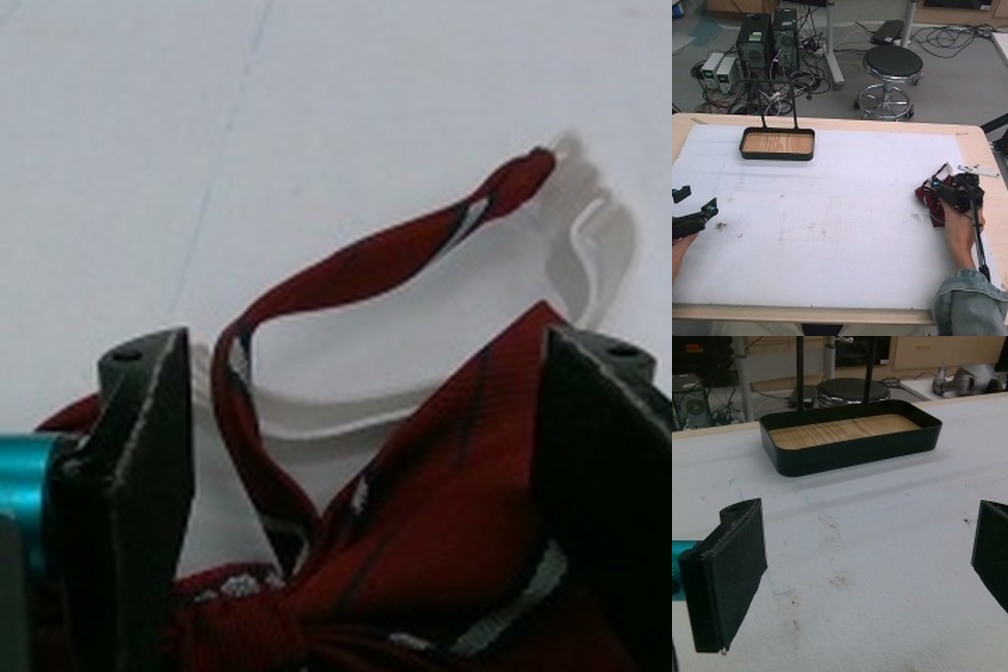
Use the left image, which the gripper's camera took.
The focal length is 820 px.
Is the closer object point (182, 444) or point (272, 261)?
point (182, 444)

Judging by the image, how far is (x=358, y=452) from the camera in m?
0.123

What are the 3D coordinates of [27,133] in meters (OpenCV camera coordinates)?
(-0.074, -0.049, 0.193)

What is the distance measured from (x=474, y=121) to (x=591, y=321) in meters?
0.068

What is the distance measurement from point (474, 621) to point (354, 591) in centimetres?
1.4

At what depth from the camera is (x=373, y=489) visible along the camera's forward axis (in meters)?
0.102

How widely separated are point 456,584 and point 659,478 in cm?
2.6

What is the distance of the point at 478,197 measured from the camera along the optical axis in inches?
6.69

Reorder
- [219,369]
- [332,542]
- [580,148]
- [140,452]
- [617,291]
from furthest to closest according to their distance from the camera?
[580,148], [617,291], [219,369], [332,542], [140,452]

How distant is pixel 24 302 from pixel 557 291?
104 millimetres

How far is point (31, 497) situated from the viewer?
0.071 m

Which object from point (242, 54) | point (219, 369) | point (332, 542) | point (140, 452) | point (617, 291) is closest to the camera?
point (140, 452)

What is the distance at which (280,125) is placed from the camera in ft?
0.640

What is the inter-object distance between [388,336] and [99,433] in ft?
0.262

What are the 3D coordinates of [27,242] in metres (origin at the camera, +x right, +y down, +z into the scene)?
(-0.066, -0.020, 0.170)

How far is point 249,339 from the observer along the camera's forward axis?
0.463 ft

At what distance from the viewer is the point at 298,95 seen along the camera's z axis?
0.203 m

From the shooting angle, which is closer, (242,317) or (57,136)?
(242,317)

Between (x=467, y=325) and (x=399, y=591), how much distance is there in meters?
0.072

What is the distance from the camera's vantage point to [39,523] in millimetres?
70

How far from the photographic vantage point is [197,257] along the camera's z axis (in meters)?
0.168

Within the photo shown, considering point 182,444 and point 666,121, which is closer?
point 182,444

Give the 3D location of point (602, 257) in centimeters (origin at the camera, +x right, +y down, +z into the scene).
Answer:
(5.2, -1.5, 16.5)
